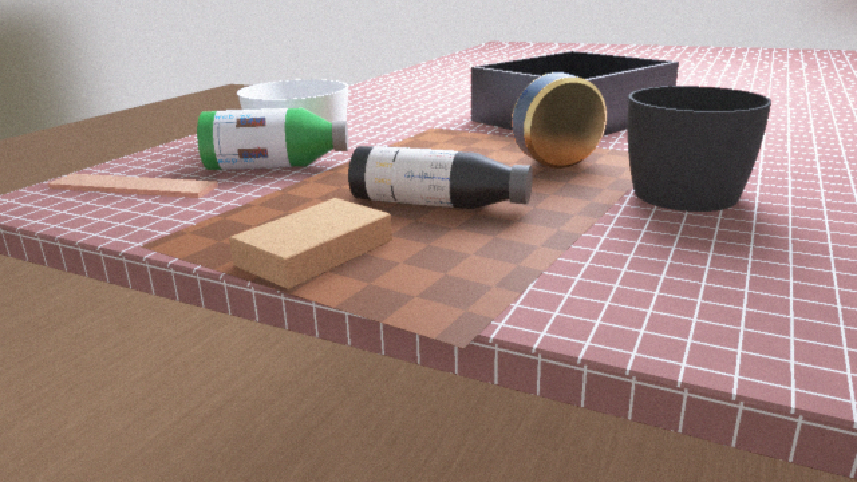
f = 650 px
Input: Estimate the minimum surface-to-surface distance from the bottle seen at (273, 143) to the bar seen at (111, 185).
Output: approx. 1.1 inches
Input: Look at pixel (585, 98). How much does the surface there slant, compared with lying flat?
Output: approx. 90°
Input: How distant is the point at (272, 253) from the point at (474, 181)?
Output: approx. 6.7 inches
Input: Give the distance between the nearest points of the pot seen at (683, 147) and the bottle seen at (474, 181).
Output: approx. 3.3 inches
